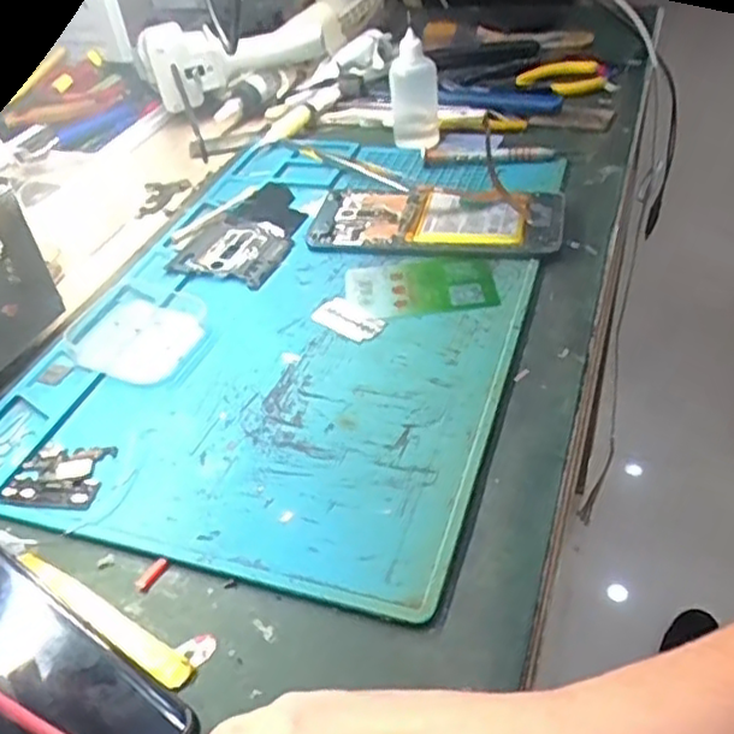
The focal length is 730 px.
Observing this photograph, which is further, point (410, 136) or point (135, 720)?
point (410, 136)

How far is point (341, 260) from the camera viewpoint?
1.500ft

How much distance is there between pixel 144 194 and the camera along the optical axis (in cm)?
56.2

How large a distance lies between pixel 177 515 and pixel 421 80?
1.268ft

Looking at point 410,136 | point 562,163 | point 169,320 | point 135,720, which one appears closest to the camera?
point 135,720

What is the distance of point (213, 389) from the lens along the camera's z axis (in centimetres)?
38.0

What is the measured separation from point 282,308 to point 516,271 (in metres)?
0.139

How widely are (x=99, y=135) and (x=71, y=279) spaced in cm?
21.7

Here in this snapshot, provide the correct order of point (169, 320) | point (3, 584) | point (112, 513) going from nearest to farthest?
point (3, 584), point (112, 513), point (169, 320)

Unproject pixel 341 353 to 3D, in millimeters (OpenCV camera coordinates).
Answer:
(-14, -7, 390)

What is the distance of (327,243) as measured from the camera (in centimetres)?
46.9

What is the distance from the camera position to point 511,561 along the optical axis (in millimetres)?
287

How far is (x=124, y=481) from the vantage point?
33.5 cm

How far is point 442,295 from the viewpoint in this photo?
0.421 metres

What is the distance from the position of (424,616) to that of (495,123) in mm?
451

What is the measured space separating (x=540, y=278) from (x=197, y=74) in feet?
1.250

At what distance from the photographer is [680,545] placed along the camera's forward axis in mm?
1209

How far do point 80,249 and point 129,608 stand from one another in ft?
0.983

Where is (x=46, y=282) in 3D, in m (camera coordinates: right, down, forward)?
(-0.185, -0.049, 0.423)

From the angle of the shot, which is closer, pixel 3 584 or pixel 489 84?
pixel 3 584

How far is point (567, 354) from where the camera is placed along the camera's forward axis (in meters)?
0.374

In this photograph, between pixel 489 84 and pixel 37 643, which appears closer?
pixel 37 643

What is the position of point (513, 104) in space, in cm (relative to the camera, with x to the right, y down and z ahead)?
(12.3, -22.1, 61.6)
